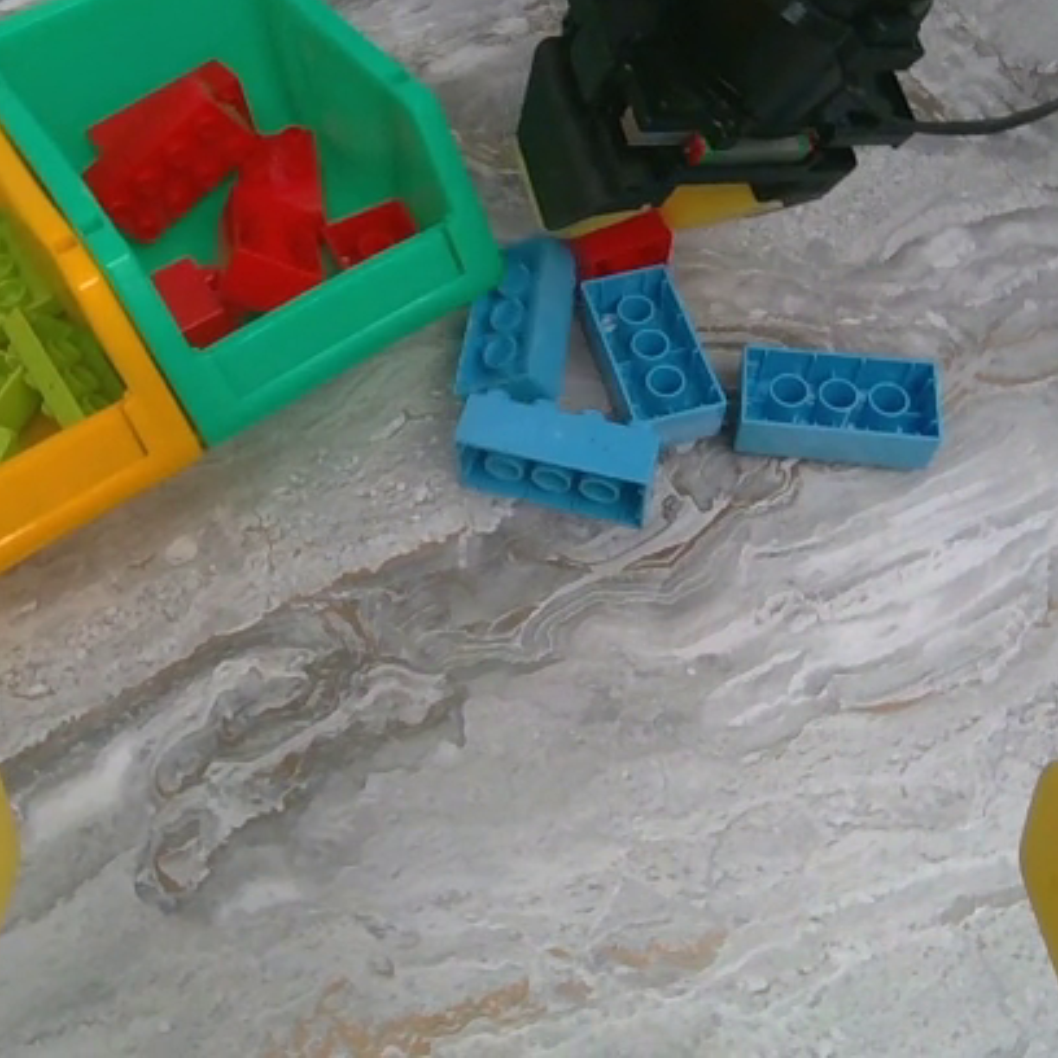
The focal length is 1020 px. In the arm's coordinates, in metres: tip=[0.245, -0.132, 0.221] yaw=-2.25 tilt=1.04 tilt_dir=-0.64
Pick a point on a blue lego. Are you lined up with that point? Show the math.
Blue lego: at (530, 449)
Where the gripper would land, going straight down: (571, 1010)
Gap right in the picture ≈ -0.007 m
Gap up in the picture ≈ 0.151 m
Picture right, in the arm's axes = (cos(yaw), sin(yaw)) = (cos(-2.25), sin(-2.25)) = (-0.628, -0.778)
Picture up, in the arm's axes = (-sin(yaw), cos(yaw)) = (0.778, -0.628)
Move = gap right · picture right + gap up · picture up = -0.007 · (-0.628, -0.778) + 0.151 · (0.778, -0.628) = (0.122, -0.089) m
New position = tip + move = (0.245, -0.132) + (0.122, -0.089) = (0.367, -0.221) m
Distance to move = √(0.122² + (-0.089)²) = 0.151 m
Lined up (within 0.02 m)? 0.151 ≥ 0.02, so no
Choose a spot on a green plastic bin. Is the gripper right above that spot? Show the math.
Green plastic bin: at (58, 66)
Where the gripper would land, going straight down: (571, 1010)
Gap right in the picture ≈ -0.183 m
Gap up in the picture ≈ 0.310 m
Picture right, in the arm's axes = (cos(yaw), sin(yaw)) = (cos(-2.25), sin(-2.25)) = (-0.628, -0.778)
Picture up, in the arm's axes = (-sin(yaw), cos(yaw)) = (0.778, -0.628)
Move = gap right · picture right + gap up · picture up = -0.183 · (-0.628, -0.778) + 0.310 · (0.778, -0.628) = (0.356, -0.052) m
New position = tip + move = (0.245, -0.132) + (0.356, -0.052) = (0.601, -0.184) m
Distance to move = √(0.356² + (-0.052)²) = 0.360 m
Lined up (within 0.02 m)? 0.360 ≥ 0.02, so no
